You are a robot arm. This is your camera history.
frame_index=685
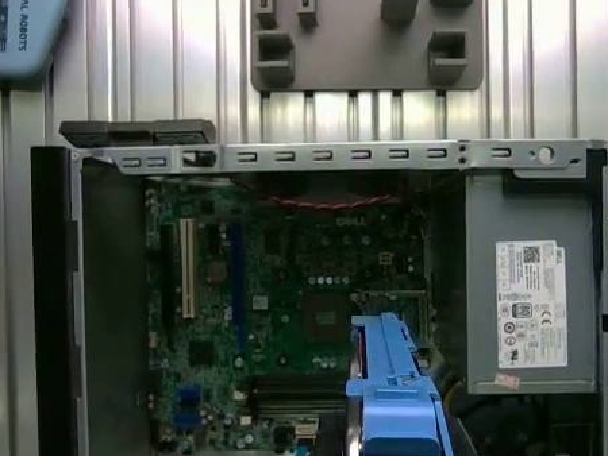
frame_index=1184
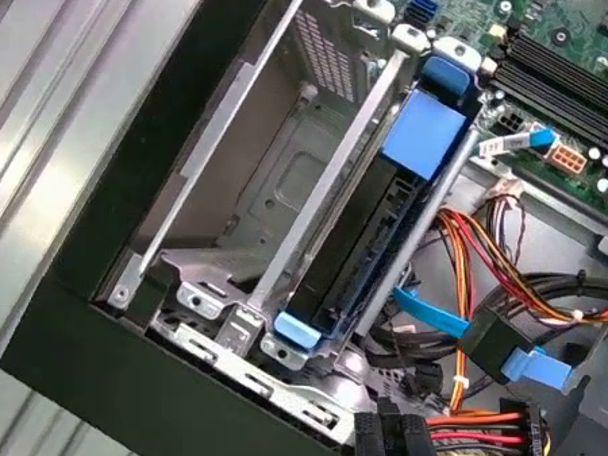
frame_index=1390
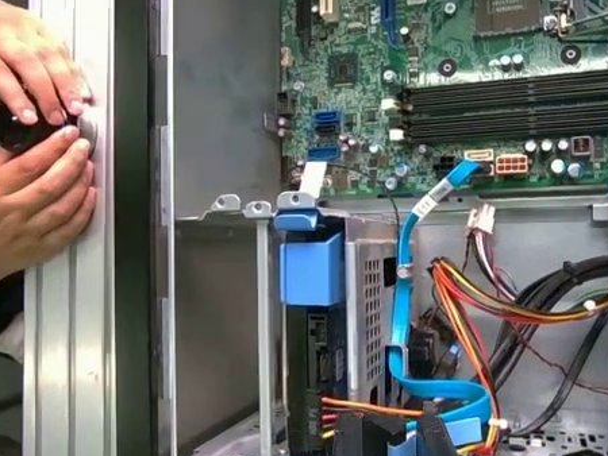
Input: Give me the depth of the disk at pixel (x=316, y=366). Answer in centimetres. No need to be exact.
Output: 23 cm
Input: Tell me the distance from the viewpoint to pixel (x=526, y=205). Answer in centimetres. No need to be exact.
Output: 33 cm
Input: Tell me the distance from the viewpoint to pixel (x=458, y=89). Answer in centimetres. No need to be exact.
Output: 34 cm
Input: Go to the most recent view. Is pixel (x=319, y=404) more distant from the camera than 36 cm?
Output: no
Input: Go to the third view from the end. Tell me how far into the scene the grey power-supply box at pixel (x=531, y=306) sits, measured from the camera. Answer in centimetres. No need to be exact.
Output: 31 cm
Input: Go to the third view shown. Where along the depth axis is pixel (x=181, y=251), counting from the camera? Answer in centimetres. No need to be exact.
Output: 29 cm
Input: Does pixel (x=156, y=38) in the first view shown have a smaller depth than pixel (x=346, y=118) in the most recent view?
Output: no
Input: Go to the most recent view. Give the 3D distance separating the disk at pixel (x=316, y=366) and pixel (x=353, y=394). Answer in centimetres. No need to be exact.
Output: 2 cm
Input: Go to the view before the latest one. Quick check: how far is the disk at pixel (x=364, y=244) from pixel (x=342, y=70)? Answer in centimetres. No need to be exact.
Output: 12 cm
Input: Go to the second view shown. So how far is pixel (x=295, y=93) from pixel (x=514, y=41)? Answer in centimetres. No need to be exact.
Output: 14 cm
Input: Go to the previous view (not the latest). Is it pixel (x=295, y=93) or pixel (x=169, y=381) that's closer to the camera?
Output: pixel (x=169, y=381)
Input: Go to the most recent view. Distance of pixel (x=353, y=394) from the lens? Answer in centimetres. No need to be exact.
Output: 23 cm
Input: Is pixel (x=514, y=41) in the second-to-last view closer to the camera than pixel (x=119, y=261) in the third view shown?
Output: no
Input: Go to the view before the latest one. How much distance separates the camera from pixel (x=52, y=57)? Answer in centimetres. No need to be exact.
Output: 38 cm
